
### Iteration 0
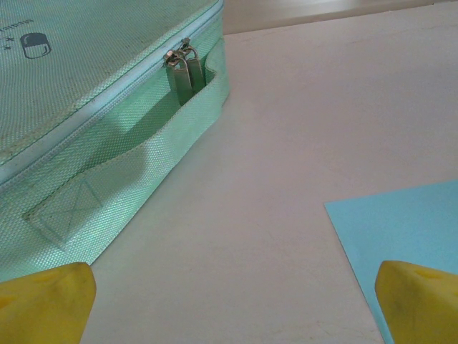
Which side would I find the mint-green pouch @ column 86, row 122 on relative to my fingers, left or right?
Left, that's it.

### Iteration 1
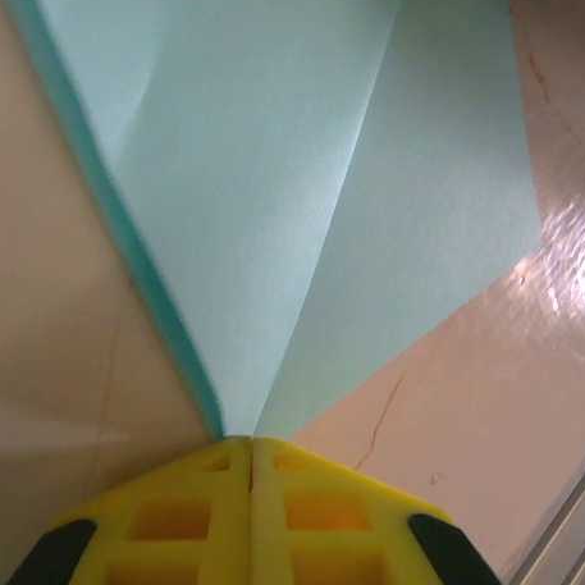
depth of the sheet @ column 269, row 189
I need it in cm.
8.8 cm or so.

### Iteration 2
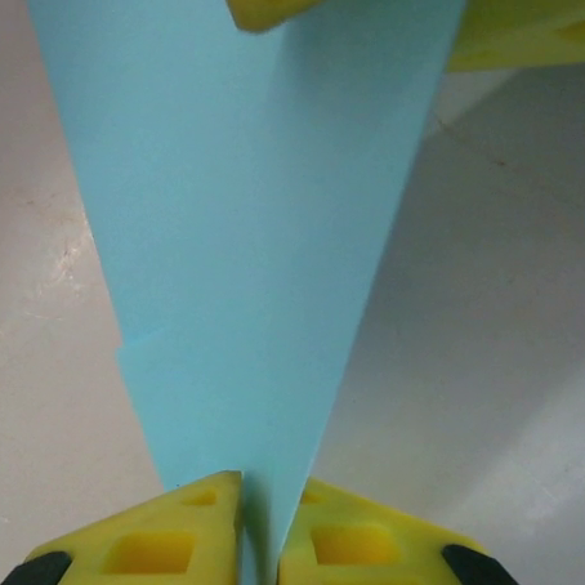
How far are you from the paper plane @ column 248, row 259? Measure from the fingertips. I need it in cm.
4.7 cm away.

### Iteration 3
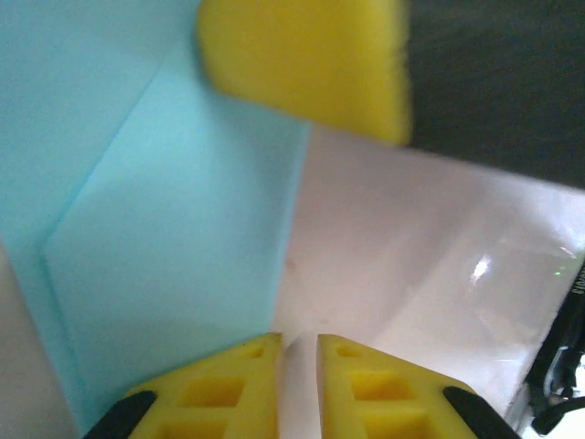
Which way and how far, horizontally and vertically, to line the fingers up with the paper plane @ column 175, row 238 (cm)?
Go 2.6 cm left and 3.6 cm up.

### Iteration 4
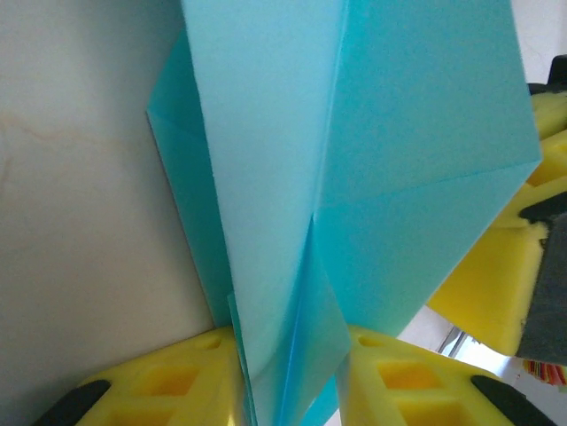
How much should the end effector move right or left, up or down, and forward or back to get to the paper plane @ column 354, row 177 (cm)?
Estimate: 1.4 cm right, 4.6 cm up and 0.2 cm forward.

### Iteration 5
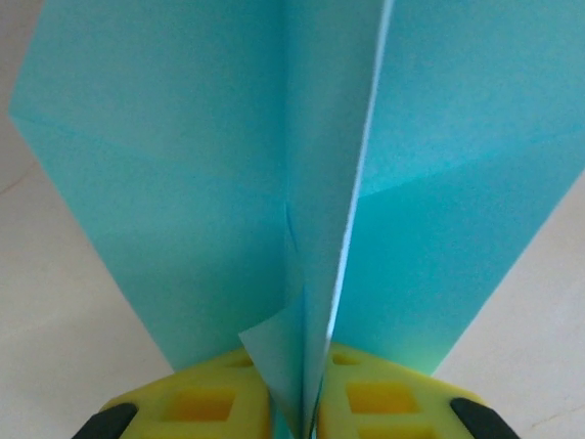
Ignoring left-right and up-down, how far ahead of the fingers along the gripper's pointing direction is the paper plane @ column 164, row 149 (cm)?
About 1.3 cm, forward only.
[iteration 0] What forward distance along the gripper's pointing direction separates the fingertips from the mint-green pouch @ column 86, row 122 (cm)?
6.1 cm more.
